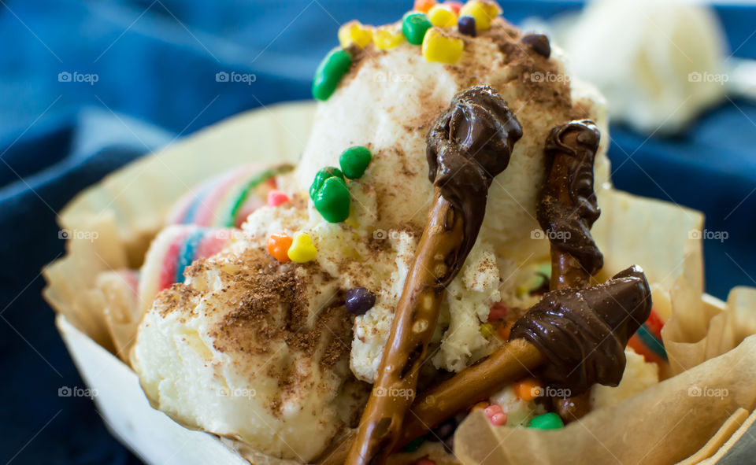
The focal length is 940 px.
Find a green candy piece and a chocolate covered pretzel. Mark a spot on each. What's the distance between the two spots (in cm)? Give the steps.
Green candy piece: pixel (331, 73), depth ≈ 17.5 cm
Chocolate covered pretzel: pixel (572, 221), depth ≈ 15.8 cm
Offset across the image ≈ 5.0 cm
Depth offset = 17.5 - 15.8 = 1.7 cm
Distance = √(offset across the image² + depth offset²) = √(5.0² + 1.7²) = 5.3 cm
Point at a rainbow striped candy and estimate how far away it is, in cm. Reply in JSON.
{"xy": [227, 197], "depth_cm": 21.8}
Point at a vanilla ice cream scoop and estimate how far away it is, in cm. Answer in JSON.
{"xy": [408, 116], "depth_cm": 16.7}
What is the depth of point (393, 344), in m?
0.150
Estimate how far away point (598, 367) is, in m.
0.148
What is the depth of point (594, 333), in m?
0.146
